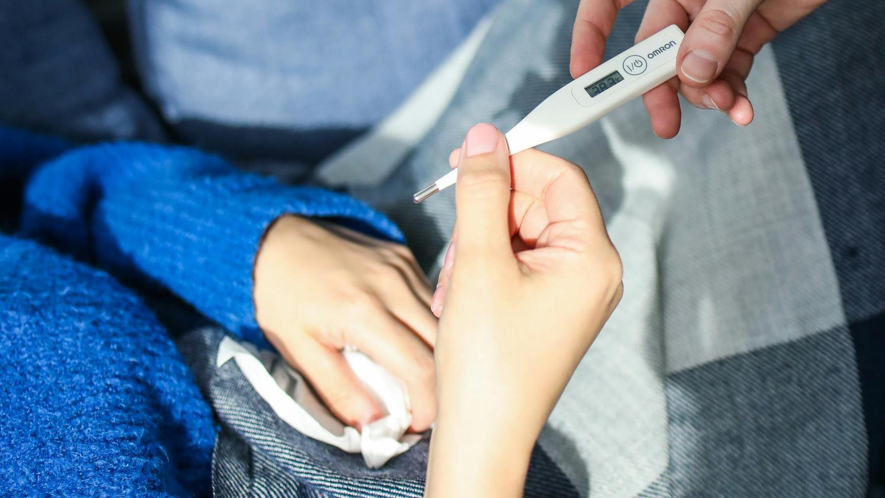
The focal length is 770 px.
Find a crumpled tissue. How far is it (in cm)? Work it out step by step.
Position in the image: (314, 410)
Edge pixels: (217, 356), (418, 439)
Size in pixels = sqrt((418 - 217)^2 + (439 - 356)^2) = 217 px
True size ≈ 9.5 cm
Depth = focal length * true size / size in pixels = 770 * 9.5 / 217 = 33.7 cm
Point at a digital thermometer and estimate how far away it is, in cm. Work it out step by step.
Position in the image: (590, 96)
Edge pixels: (415, 199), (681, 40)
Size in pixels = sqrt((681 - 415)^2 + (199 - 40)^2) = 310 px
True size ≈ 12.2 cm
Depth = focal length * true size / size in pixels = 770 * 12.2 / 310 = 30.3 cm
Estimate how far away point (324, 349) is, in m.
0.342
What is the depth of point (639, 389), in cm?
35.6
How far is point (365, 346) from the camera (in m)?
0.339
